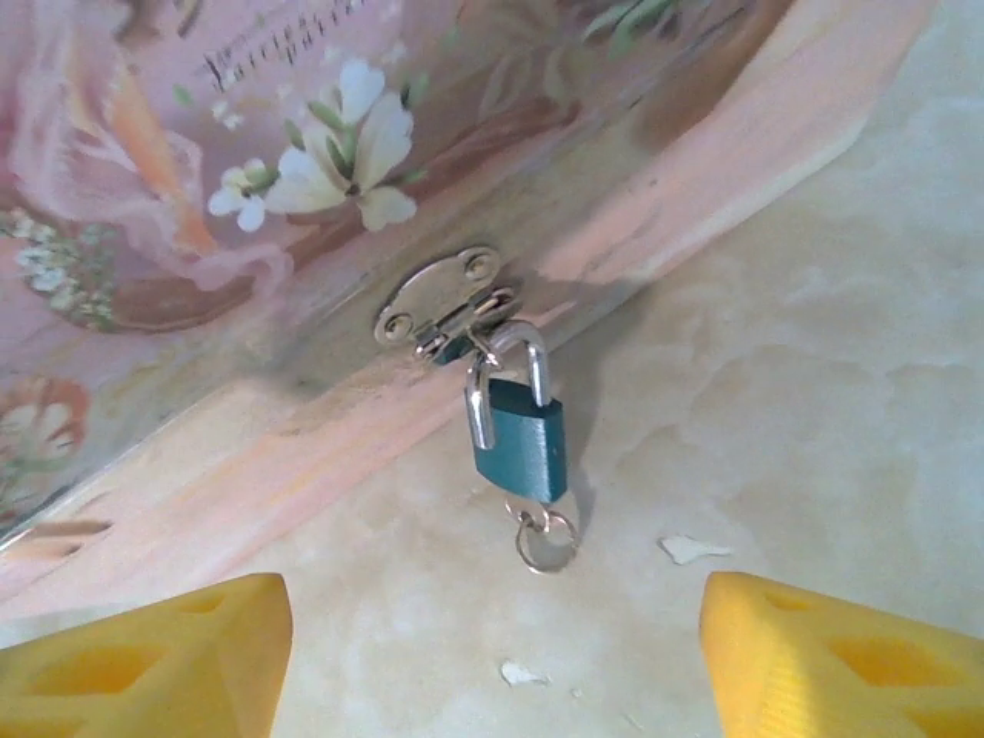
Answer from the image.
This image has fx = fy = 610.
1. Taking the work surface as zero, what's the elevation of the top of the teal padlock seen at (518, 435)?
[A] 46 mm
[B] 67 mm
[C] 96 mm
A
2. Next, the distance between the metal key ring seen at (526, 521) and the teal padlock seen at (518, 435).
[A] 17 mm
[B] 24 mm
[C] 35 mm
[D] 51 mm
C
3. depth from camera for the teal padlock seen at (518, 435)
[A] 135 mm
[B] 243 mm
A
